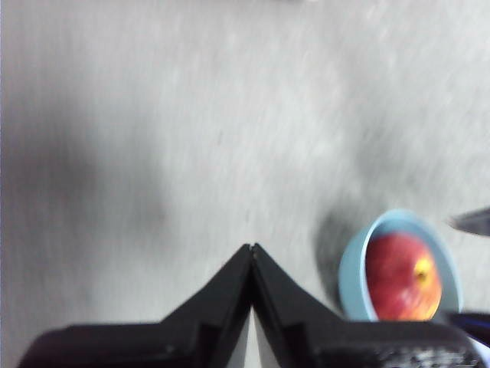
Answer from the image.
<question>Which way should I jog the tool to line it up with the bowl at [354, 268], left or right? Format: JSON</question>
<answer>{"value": "right"}</answer>
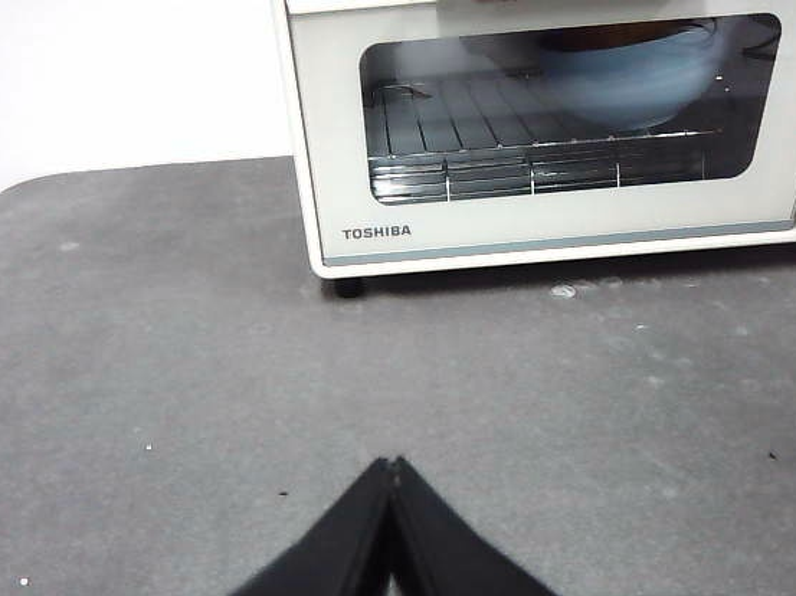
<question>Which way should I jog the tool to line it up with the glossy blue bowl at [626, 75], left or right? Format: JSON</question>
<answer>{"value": "right"}</answer>
